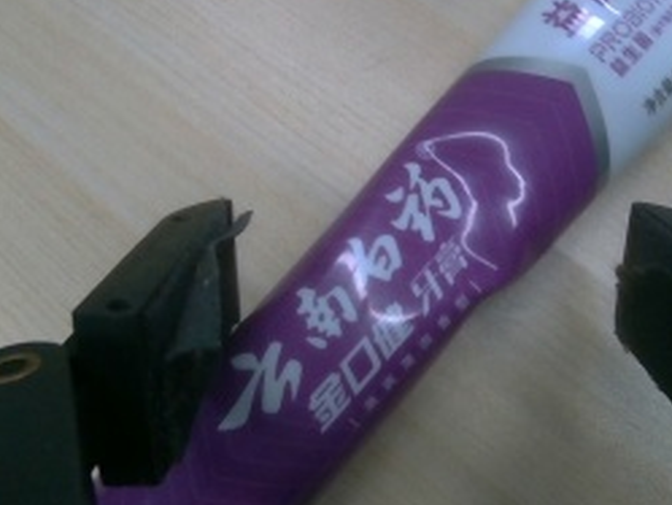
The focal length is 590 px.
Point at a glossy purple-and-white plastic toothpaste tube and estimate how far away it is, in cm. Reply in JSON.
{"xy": [627, 31], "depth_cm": 11.4}
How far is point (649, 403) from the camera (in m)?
0.115
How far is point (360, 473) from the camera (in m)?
0.114
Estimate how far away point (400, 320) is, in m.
0.095
